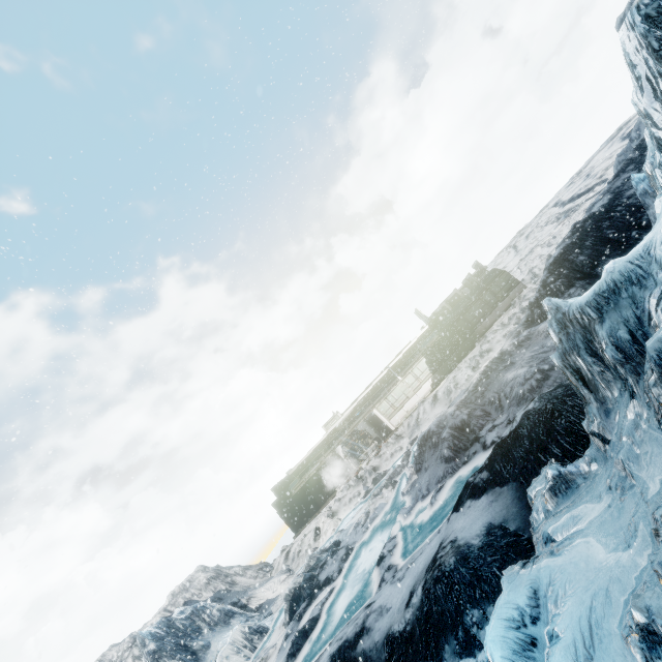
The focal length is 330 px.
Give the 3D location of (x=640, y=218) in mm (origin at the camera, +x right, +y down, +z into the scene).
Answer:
(16130, -5844, 17234)

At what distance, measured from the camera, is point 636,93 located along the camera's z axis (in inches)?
143

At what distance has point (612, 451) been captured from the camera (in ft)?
16.1

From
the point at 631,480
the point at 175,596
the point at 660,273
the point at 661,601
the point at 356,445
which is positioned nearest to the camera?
the point at 661,601

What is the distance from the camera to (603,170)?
42500 mm

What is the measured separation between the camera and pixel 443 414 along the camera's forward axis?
1703 cm

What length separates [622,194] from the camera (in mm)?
19688

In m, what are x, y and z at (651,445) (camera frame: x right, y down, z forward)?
(3.88, 1.39, 4.02)

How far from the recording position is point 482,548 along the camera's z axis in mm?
7422

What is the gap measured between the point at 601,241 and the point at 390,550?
19177 mm

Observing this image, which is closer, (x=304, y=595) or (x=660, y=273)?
(x=660, y=273)

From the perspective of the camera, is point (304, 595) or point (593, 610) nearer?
point (593, 610)

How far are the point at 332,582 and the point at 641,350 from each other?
17.0m

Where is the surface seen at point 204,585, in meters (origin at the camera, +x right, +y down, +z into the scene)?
(-10.26, 20.65, 26.81)

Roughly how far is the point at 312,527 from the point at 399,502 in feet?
48.1

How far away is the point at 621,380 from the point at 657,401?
927mm

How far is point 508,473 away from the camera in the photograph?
888 cm

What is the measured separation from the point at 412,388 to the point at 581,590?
27796 mm

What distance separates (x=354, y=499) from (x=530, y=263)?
31.9m

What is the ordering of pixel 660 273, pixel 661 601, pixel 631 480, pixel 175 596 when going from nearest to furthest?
pixel 661 601 < pixel 660 273 < pixel 631 480 < pixel 175 596

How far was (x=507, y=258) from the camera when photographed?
51031 millimetres

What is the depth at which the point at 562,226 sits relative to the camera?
38969 mm

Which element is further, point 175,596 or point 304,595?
point 175,596
